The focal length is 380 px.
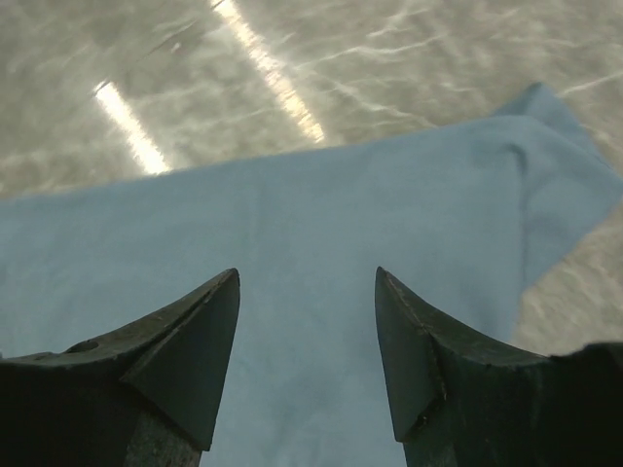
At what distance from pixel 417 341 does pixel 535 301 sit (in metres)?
0.271

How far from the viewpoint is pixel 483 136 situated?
299 millimetres

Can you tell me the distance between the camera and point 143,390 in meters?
0.070

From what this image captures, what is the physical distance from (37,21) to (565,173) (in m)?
0.436

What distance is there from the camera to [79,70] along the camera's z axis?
0.303 meters

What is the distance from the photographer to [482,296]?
30.4 cm

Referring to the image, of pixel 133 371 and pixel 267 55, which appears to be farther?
pixel 267 55

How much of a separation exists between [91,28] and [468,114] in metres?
0.307

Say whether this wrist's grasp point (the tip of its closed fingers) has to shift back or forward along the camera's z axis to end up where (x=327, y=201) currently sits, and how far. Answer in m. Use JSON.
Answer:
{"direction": "forward", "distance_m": 0.154}

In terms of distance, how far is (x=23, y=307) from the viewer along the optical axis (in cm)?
31.1

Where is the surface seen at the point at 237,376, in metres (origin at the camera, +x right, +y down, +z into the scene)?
(-0.067, 0.118, 0.310)

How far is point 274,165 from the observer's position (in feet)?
0.993

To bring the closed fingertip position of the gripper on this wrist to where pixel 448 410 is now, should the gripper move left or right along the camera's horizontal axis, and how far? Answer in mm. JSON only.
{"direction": "right", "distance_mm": 27}

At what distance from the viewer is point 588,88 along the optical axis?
29.6cm

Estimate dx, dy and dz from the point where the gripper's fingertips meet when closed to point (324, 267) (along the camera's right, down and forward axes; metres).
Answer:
(0.010, 0.010, 0.156)

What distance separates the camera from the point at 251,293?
307 millimetres

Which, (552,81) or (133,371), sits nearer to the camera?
(133,371)

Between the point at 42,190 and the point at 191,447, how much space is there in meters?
0.300

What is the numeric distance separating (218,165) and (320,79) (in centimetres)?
10.6

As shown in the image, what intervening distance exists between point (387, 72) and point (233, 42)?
124 mm

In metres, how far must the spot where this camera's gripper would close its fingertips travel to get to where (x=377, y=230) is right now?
0.163

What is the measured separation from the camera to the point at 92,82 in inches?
11.93

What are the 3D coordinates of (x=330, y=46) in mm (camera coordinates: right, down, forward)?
(9, -145, 299)

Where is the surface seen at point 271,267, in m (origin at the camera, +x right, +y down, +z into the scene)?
(-0.038, 0.028, 0.306)
